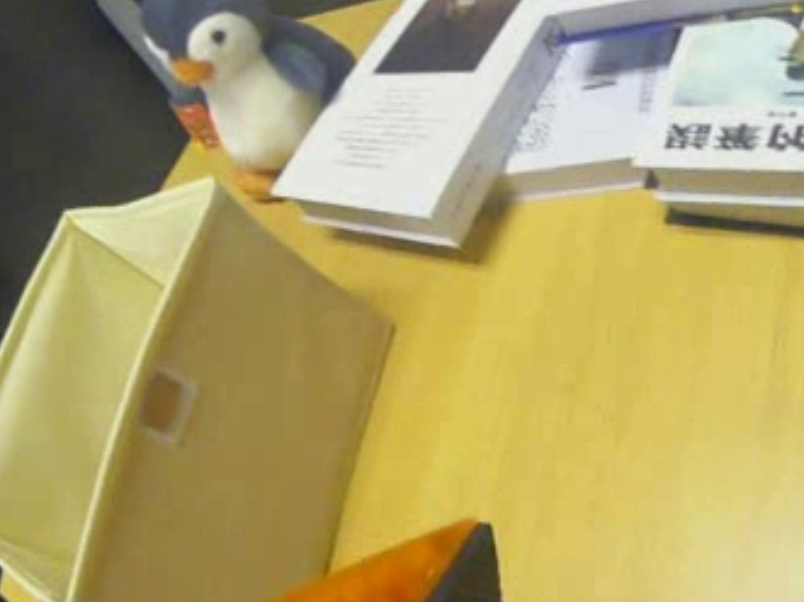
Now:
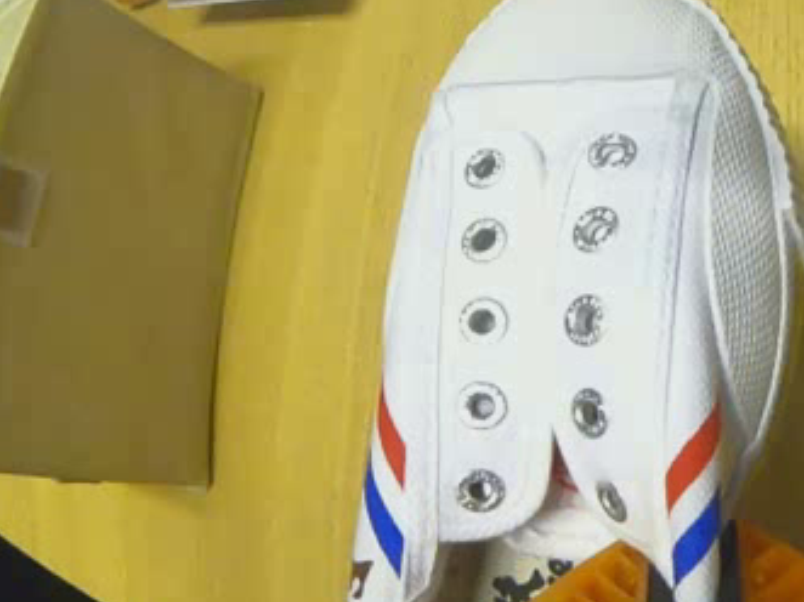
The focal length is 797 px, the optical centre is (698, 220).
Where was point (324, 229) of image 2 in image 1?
[452, 467]
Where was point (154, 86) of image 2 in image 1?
[299, 311]
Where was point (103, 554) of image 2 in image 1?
out of view
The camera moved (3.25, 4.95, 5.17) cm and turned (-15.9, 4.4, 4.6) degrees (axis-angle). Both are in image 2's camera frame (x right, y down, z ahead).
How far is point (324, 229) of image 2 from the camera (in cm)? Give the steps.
Same point in image 1: (452, 467)
Lens distortion: too large to triangulate
Estimated depth ~ 39.7 cm
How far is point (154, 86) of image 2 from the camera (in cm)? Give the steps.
Same point in image 1: (299, 311)
Lens distortion: too large to triangulate
Estimated depth ~ 35.6 cm
